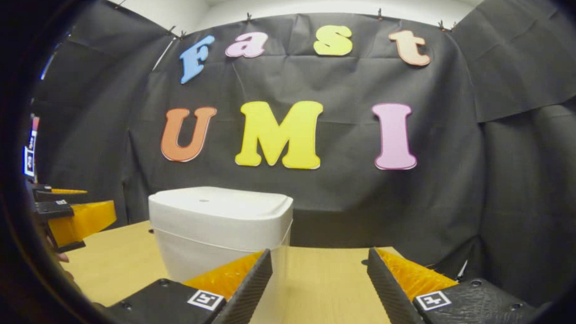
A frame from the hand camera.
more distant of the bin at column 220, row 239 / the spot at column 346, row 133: spot at column 346, row 133
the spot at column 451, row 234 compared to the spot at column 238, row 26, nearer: spot at column 451, row 234
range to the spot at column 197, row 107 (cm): 88
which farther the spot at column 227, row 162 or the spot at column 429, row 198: spot at column 227, row 162
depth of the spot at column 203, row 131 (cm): 85
